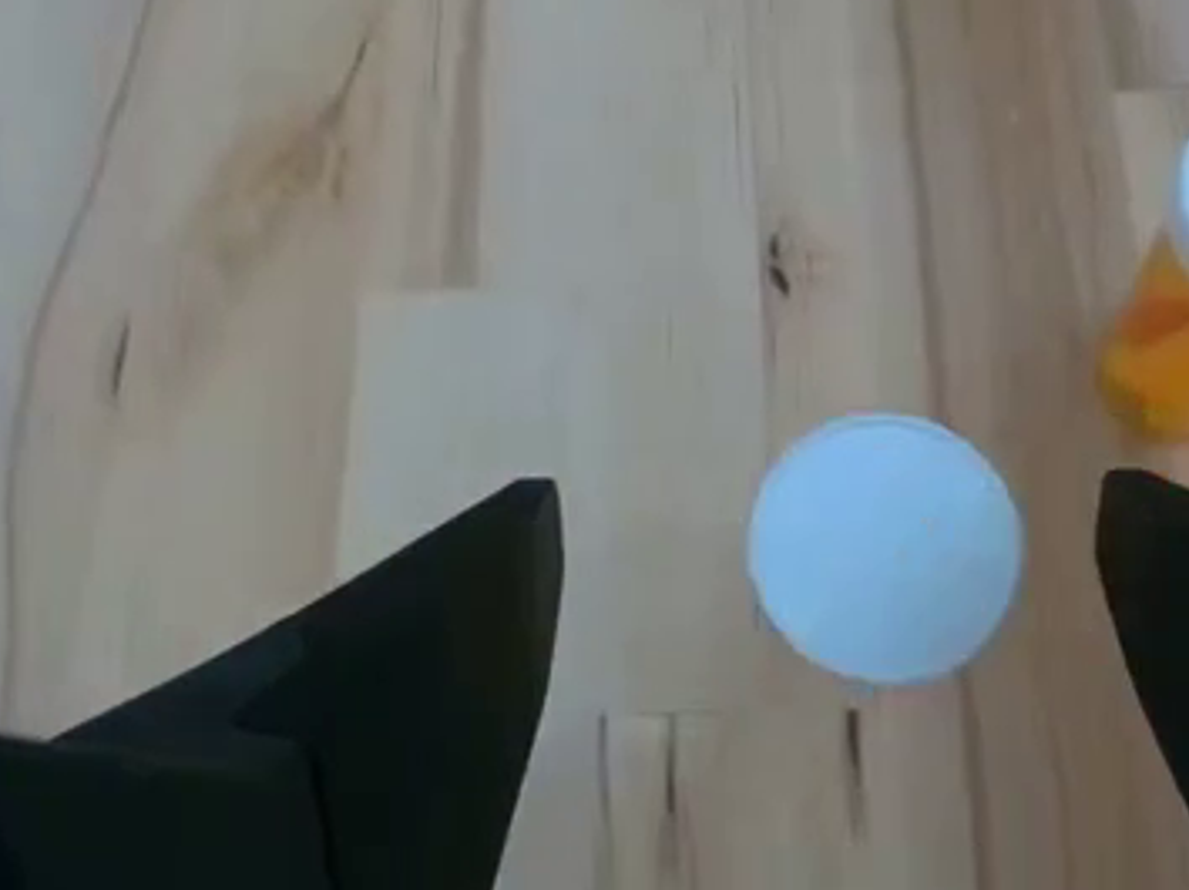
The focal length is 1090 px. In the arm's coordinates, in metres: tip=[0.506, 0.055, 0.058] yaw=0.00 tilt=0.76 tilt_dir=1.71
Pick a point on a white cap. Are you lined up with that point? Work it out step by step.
White cap: at (888, 542)
Spot straight below the gripper: (822, 523)
Error right in the image ≈ 0.006 m
Error up in the image ≈ -0.003 m
Image right, in the arm's axes = (cos(yaw), sin(yaw)) = (cos(0.00), sin(0.00)) = (1.000, 0.000)
Image up, in the arm's axes = (-sin(yaw), cos(yaw)) = (0.000, 1.000)
Move = error right × image right + error up × image up = 0.006 × (1.000, 0.000) + (-0.003) × (0.000, 1.000) = (0.006, -0.003) m
Goal = tip + move = (0.506, 0.055) + (0.006, -0.003) = (0.512, 0.052) m
Distance to move = √(0.006² + (-0.003)²) = 0.007 m
Lined up (within 0.02 m)? 0.007 < 0.02, so yes
